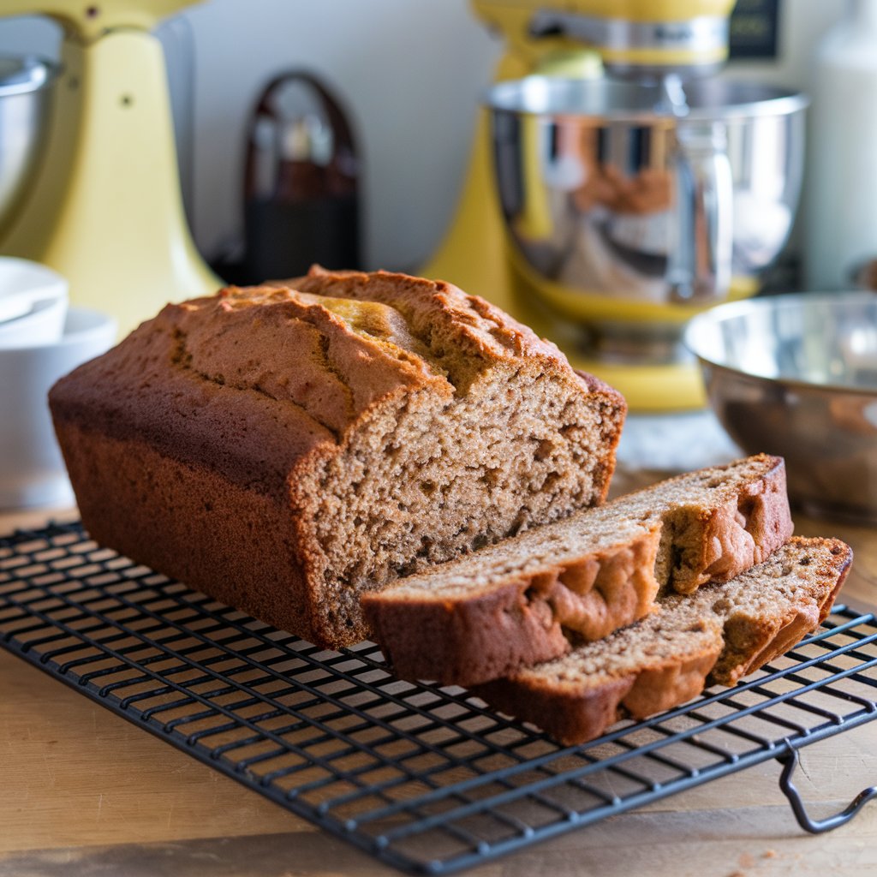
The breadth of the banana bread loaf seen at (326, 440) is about 11.2 cm.
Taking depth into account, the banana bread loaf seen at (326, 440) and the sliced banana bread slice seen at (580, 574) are 8.1 cm apart.
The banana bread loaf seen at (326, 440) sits 56.3 cm from the camera.
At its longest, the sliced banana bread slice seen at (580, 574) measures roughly 11.6 cm.
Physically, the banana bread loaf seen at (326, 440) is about 16.5 cm in length.
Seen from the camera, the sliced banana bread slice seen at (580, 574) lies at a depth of 53.9 cm.
